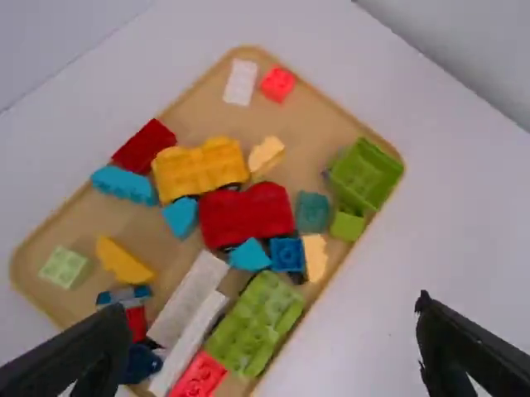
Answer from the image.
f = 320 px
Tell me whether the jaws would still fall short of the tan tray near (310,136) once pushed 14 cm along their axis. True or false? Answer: true
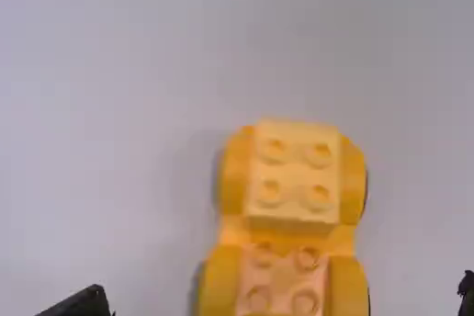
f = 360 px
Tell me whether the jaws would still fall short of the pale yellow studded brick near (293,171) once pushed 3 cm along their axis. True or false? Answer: true
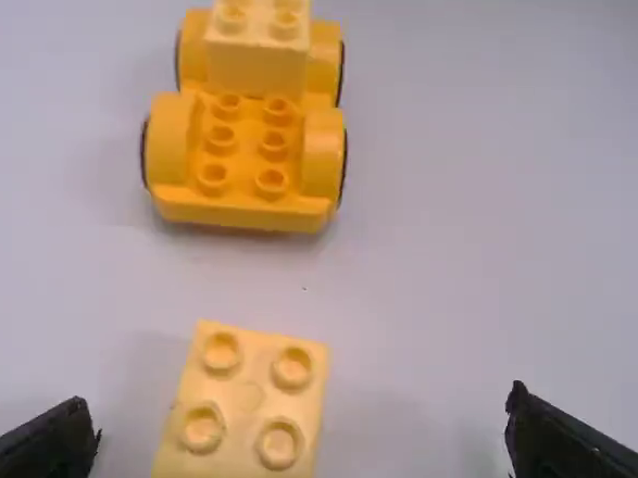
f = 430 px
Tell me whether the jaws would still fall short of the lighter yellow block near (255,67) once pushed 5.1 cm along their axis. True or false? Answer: true
